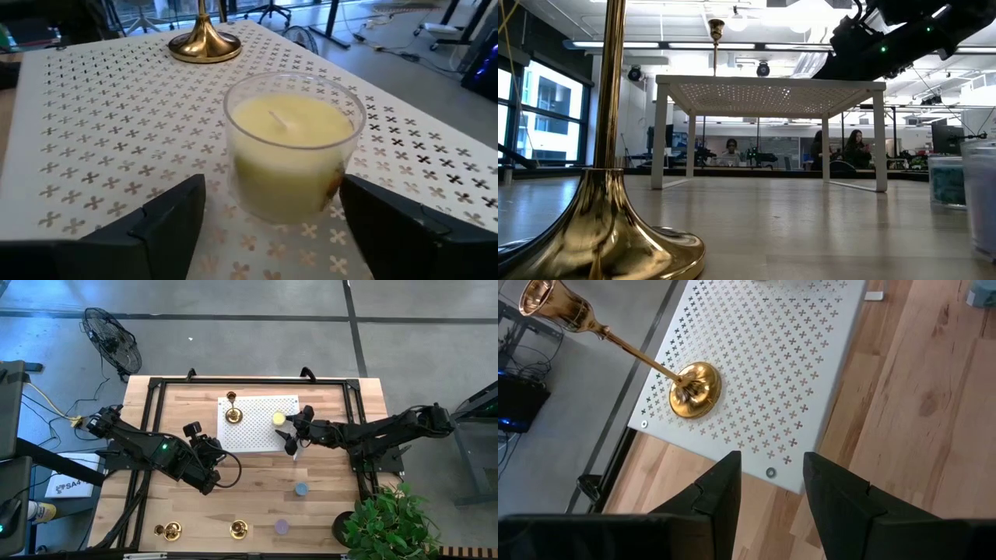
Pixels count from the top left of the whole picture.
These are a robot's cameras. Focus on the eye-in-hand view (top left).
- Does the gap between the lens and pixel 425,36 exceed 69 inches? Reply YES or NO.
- YES.
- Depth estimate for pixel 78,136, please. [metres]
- Around 0.138 metres.
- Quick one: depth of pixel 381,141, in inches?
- Around 5.6 inches.
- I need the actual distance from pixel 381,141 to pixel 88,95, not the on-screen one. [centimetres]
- Around 18.9 centimetres.
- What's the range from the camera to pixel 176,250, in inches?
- Around 2.9 inches.
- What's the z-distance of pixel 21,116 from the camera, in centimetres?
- Around 15.0 centimetres.
